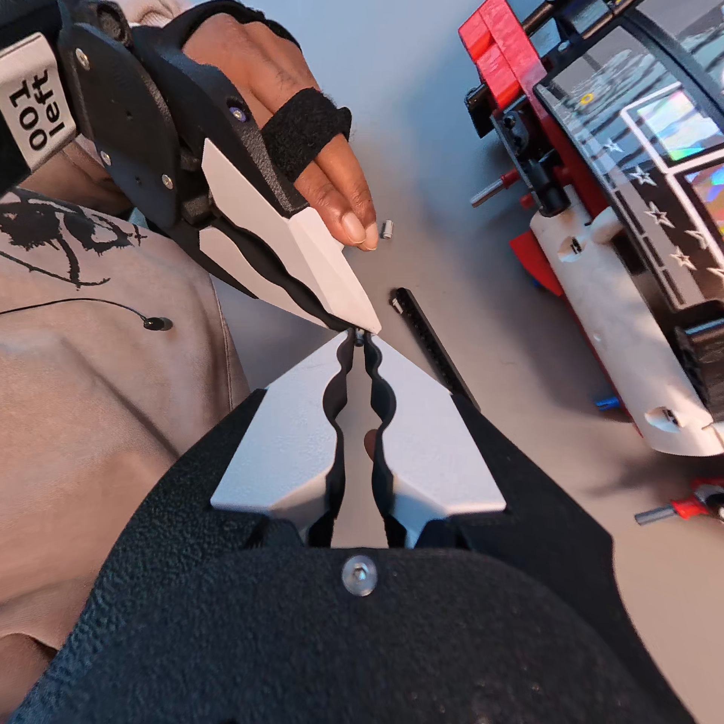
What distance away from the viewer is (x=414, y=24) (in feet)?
0.570

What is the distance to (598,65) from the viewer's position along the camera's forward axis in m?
0.086

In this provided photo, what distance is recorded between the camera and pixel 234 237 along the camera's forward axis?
0.472ft

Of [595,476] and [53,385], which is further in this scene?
[53,385]

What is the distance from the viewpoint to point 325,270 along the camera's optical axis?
0.433 feet

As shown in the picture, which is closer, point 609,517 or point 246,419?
point 246,419

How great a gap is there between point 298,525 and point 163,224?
0.164 meters

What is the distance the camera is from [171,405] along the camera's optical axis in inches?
10.09

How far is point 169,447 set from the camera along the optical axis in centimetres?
24.9

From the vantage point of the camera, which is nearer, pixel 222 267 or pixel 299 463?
pixel 299 463

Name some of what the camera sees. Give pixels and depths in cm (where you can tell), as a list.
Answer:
- long black beam (431,344): 17.7 cm
- tiny grey pin (358,339)
- small grey bush (387,227): 18.9 cm

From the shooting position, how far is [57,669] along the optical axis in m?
0.043

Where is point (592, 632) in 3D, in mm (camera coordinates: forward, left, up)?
(43, -33, -39)

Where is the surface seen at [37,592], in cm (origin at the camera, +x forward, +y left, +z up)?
(19.0, 20.3, -14.4)

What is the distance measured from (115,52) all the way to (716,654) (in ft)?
1.068

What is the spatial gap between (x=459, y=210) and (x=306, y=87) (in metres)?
0.094

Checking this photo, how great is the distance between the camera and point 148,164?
0.132 m

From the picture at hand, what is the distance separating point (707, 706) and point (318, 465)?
0.209 metres
